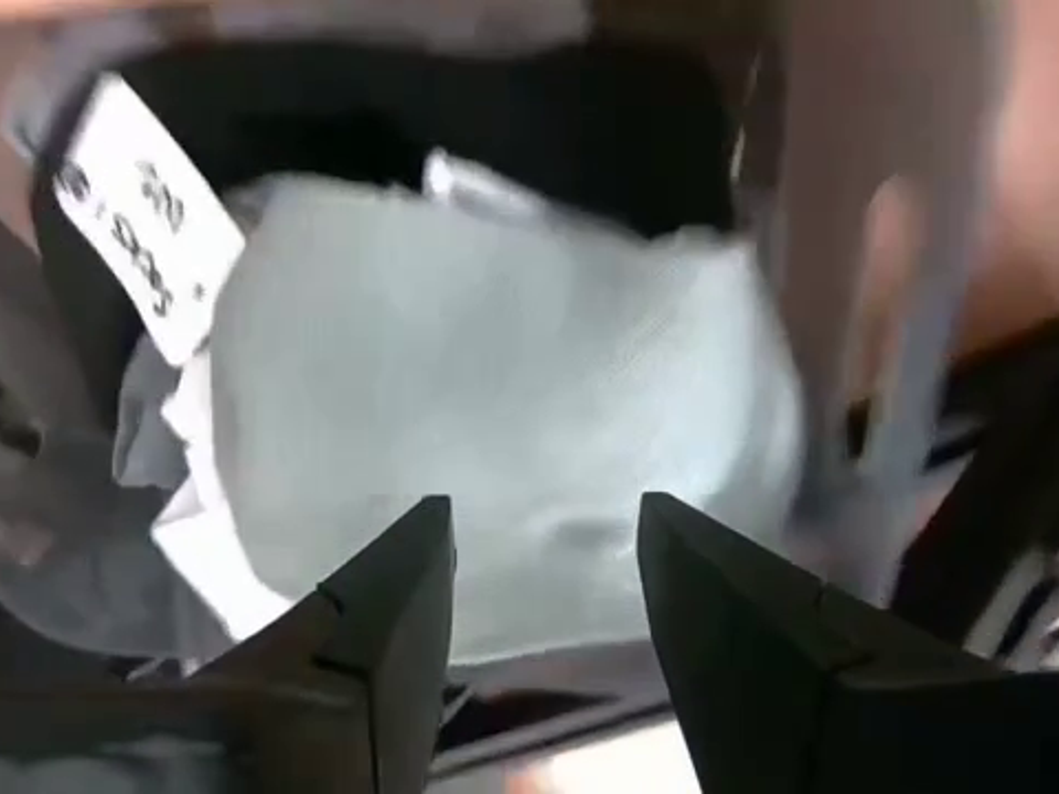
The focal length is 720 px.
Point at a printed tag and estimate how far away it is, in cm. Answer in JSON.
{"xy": [144, 210], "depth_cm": 14.0}
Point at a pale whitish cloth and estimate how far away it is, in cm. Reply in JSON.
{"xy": [497, 331], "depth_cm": 12.7}
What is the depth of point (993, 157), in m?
0.159
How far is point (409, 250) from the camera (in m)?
0.126
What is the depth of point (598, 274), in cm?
12.3
